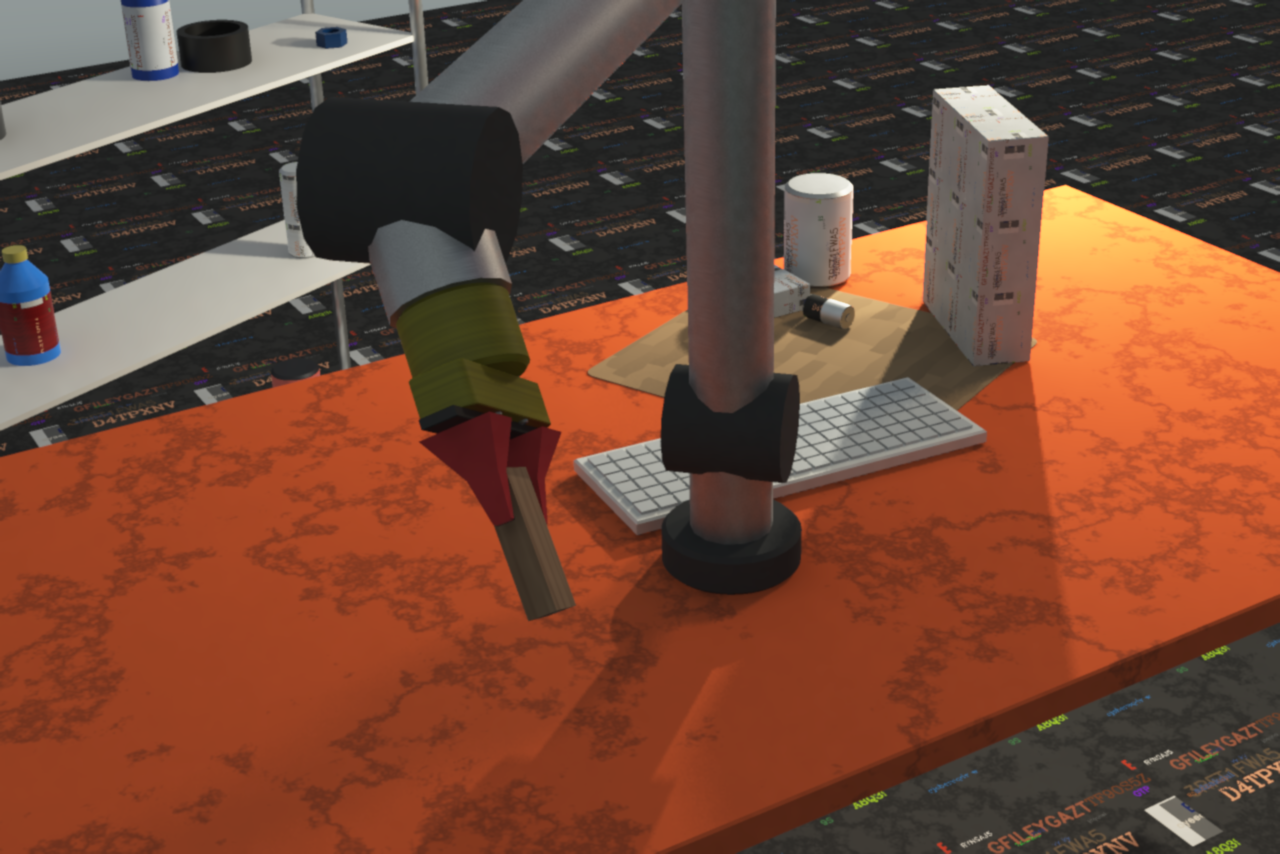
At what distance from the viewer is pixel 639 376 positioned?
1.848 metres

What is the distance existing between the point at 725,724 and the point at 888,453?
0.414 metres

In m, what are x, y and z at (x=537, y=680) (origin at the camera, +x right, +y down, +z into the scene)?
(-0.077, 0.190, 1.387)

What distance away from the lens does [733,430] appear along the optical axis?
4.698 ft

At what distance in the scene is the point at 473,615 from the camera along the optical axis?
1468mm

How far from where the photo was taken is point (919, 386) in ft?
5.848

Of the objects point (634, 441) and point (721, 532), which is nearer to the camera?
point (721, 532)

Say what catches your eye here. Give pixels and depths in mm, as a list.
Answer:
- block (532, 552): 927 mm
- keyboard (822, 453): 1660 mm

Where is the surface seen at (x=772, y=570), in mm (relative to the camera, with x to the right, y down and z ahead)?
(106, 115, 1482)

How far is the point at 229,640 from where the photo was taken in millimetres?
1444

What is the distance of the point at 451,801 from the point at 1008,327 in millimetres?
837

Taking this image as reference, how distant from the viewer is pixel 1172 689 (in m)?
2.775

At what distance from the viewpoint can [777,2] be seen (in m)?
6.418

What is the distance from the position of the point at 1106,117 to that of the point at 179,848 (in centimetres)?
445.3

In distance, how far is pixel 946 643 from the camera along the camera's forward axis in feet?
4.655

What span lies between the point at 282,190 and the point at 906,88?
10.375ft

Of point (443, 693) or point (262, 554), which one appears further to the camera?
point (262, 554)

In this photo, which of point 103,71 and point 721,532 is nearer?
point 721,532
